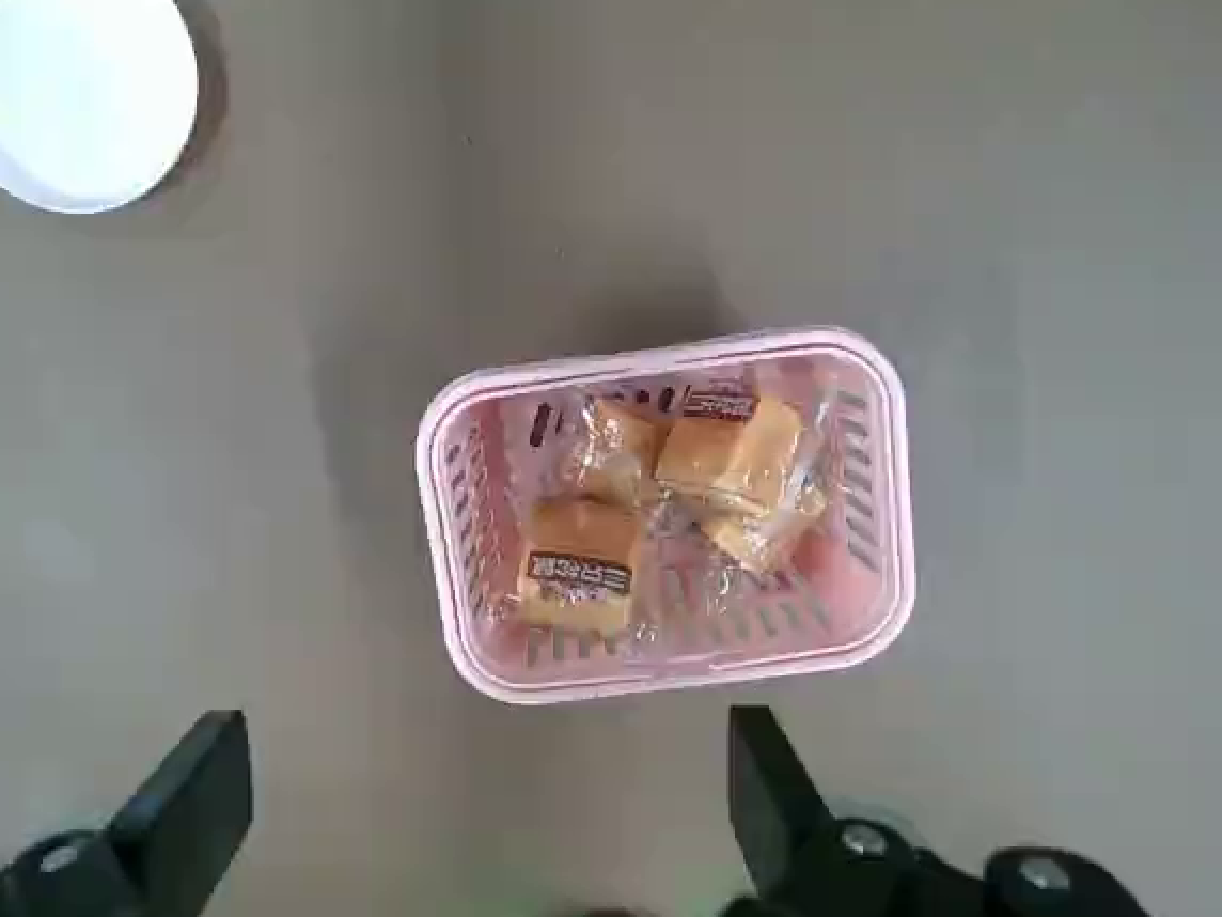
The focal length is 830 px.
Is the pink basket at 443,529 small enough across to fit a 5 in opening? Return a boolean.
false
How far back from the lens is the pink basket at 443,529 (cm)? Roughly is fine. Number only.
47
